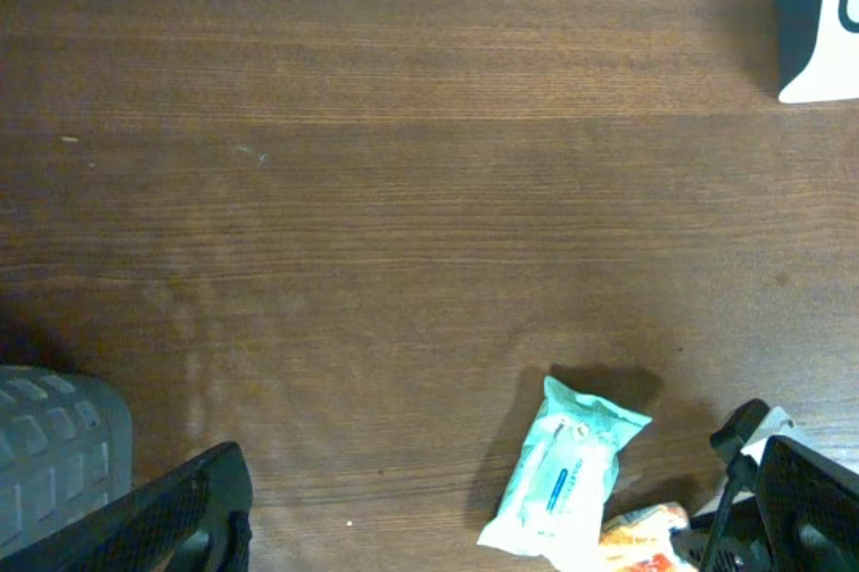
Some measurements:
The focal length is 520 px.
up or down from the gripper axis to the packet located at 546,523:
down
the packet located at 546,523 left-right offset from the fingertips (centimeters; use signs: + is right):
3
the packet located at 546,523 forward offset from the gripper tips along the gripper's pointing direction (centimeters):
17
